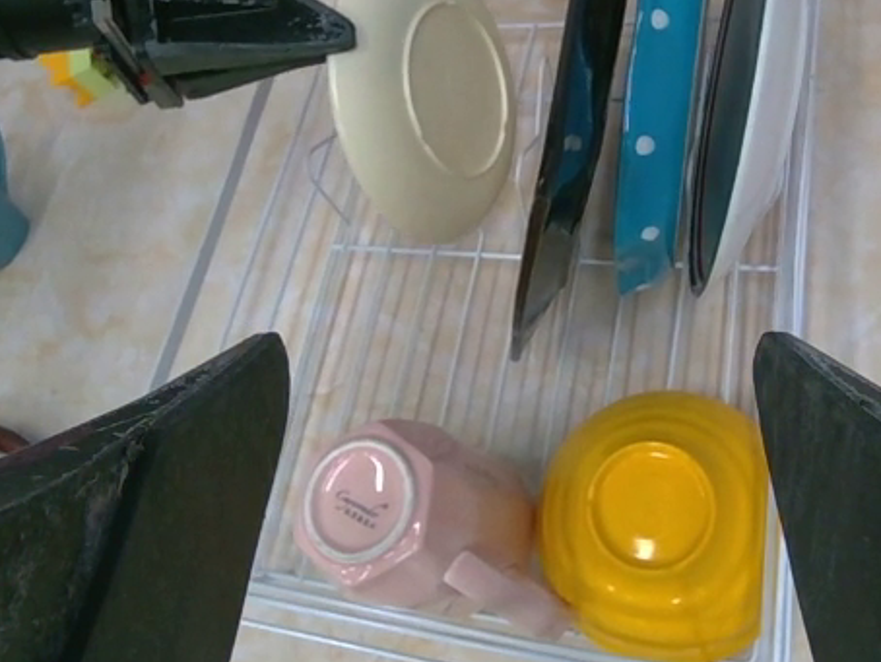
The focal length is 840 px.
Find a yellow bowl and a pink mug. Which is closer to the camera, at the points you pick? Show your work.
Yellow bowl: at (654, 486), depth ≈ 36.1 cm
Pink mug: at (414, 519), depth ≈ 32.1 cm
Compare the depths: 32.1 < 36.1
Closer: pink mug
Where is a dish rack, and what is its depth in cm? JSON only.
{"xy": [387, 307], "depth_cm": 52.6}
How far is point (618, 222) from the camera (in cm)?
34.6
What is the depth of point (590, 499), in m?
0.369
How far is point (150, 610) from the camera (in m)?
0.094
